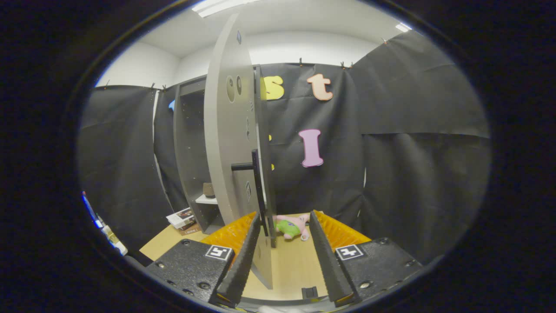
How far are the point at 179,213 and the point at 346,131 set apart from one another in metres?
0.652

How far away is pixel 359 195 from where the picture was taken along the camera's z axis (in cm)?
53.2

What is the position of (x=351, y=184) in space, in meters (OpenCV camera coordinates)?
(0.287, 0.105, 0.531)

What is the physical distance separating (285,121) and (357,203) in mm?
491

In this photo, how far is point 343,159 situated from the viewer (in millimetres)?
524

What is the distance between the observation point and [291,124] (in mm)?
493

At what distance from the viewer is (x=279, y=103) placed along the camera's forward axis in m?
0.479

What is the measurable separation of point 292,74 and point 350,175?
521 millimetres

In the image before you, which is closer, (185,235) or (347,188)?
(185,235)

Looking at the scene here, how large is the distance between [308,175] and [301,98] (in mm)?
336

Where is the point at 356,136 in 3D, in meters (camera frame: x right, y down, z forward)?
(0.302, -0.119, 0.515)

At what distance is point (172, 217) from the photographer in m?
0.264

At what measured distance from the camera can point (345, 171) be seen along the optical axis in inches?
20.76

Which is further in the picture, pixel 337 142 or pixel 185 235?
pixel 337 142

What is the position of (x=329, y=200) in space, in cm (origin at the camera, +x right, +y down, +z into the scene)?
(19.3, 17.6, 53.4)

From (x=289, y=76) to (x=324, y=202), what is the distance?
59.6 centimetres

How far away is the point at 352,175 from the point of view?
52.8cm

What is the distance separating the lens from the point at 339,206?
0.536 m

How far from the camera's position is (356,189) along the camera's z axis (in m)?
0.531

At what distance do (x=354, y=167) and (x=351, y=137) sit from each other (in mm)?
137
